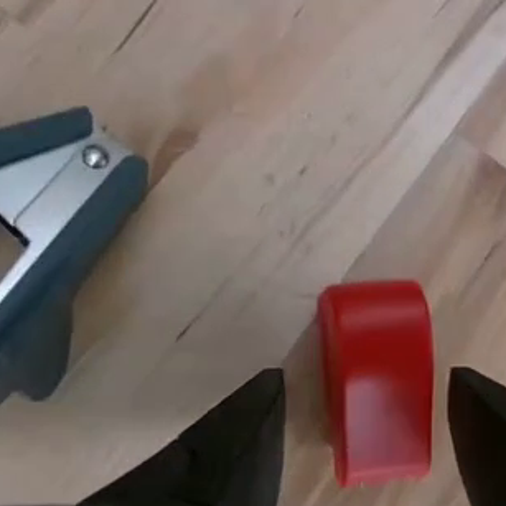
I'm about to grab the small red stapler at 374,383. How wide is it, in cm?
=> Side to side, the width of the small red stapler at 374,383 is about 2.0 centimetres.
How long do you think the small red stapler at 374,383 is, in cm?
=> Physically, the small red stapler at 374,383 is about 3.8 centimetres in length.
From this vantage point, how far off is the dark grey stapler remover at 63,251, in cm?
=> From the viewpoint of this photo, the dark grey stapler remover at 63,251 is 9.8 centimetres away.
